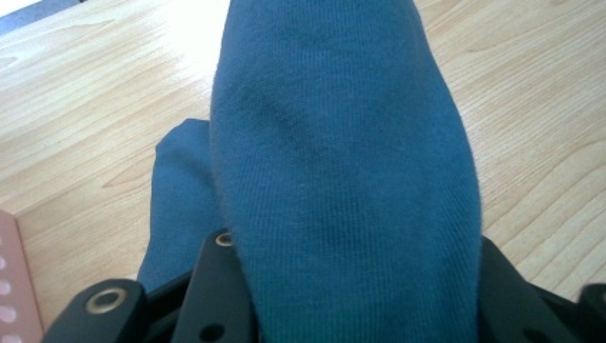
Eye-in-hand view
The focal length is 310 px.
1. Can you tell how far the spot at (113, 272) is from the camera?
17.6cm
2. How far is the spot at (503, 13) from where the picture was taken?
24.9cm
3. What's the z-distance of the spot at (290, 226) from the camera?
6.2cm
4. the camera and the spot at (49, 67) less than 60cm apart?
yes
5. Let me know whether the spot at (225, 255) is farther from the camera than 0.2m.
no
